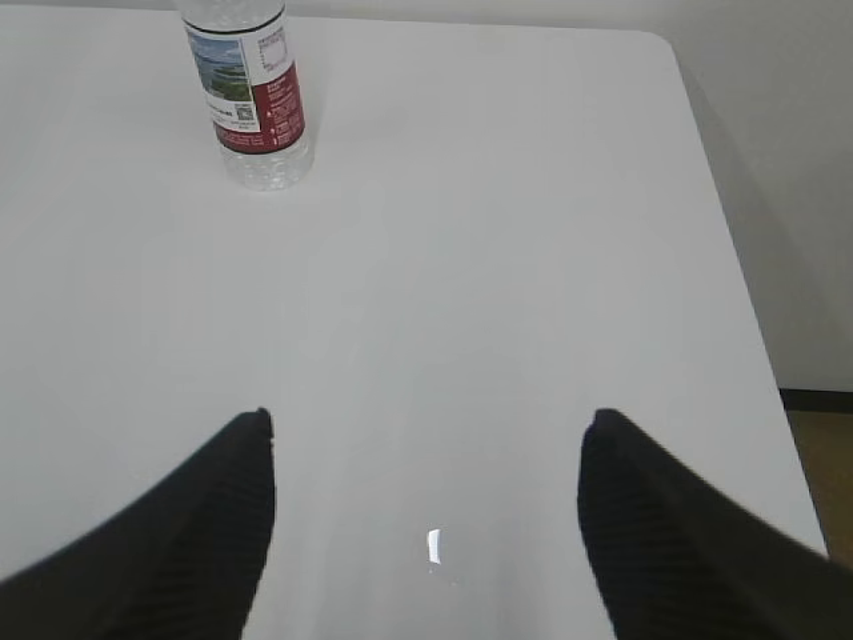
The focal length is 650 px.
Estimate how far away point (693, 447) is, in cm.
35.7
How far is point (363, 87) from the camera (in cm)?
56.1
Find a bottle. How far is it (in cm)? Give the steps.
Position in the image: (237, 39)
Edges: (207, 99), (297, 80)
Size in the image = √((297 - 207)² + (99 - 80)²) = 92 px
Physical size ≈ 5.9 cm
Distance from the camera = focal length · physical size / size in the image = 650 · 5.9 / 92 = 41.7 cm
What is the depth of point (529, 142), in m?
0.518
